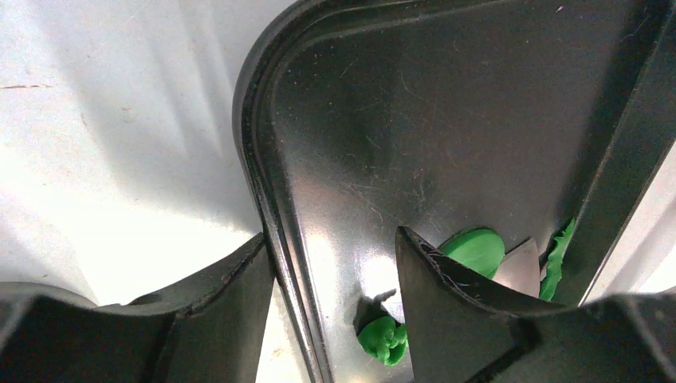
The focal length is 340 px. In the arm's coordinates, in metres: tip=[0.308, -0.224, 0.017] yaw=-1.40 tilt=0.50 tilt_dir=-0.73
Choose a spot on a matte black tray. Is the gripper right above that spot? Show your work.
Matte black tray: pixel (428, 113)
Spot straight below the gripper: (326, 219)
Gap right in the image ≈ 0.049 m
Gap up in the image ≈ 0.043 m
Image right, in the arm's axes = (cos(yaw), sin(yaw)) = (cos(-1.40), sin(-1.40)) = (0.170, -0.985)
Image up, in the arm's axes = (-sin(yaw), cos(yaw)) = (0.985, 0.170)
Move = gap right × image right + gap up × image up = 0.049 × (0.170, -0.985) + 0.043 × (0.985, 0.170) = (0.051, -0.041) m
Goal = tip + move = (0.308, -0.224) + (0.051, -0.041) = (0.359, -0.265) m
Length of the move = √(0.051² + (-0.041)²) = 0.065 m
Lined up (within 0.02 m)? 0.065 ≥ 0.02, so no
